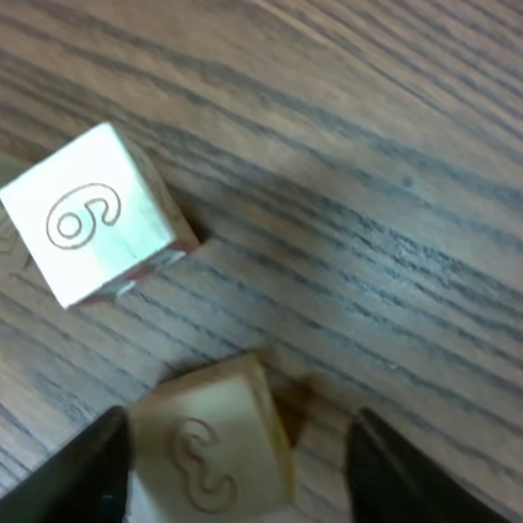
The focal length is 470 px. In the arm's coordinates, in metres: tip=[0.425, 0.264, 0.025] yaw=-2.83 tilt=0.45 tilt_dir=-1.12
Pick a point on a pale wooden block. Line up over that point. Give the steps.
Pale wooden block: at (214, 456)
Going straight down, the gripper lands at: (236, 430)
Offset right in the picture ≈ -0.004 m
Offset up in the picture ≈ -0.005 m
Picture right, in the arm's axes = (cos(yaw), sin(yaw)) = (cos(-2.83), sin(-2.83)) = (-0.952, -0.307)
Picture up, in the arm's axes = (-sin(yaw), cos(yaw)) = (0.307, -0.952)
Move = offset right × picture right + offset up × picture up = -0.004 × (-0.952, -0.307) + (-0.005) × (0.307, -0.952) = (0.002, 0.006) m
New position = tip + move = (0.425, 0.264) + (0.002, 0.006) = (0.427, 0.270) m
Length of the move = √(0.002² + 0.006²) = 0.006 m
Already lined up (within 0.02 m)? 0.006 < 0.02, so yes
